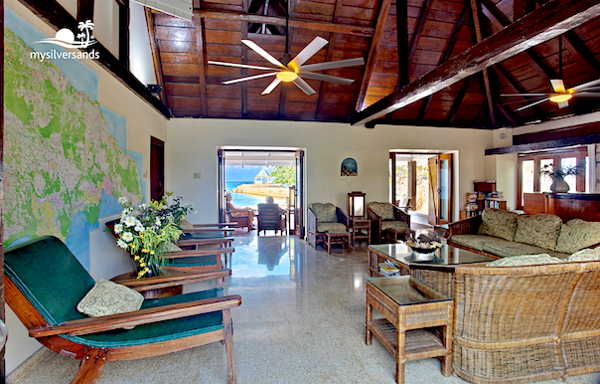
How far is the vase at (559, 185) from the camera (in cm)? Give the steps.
Edge pixels: (550, 187), (569, 187)
True size: about 36.4 cm
Size in the image = 569 - 550 = 19 px
Focal length: about 290 px
Distance = focal length * true size / size in the image = 290 * 36.4 / 19 = 555.6 cm
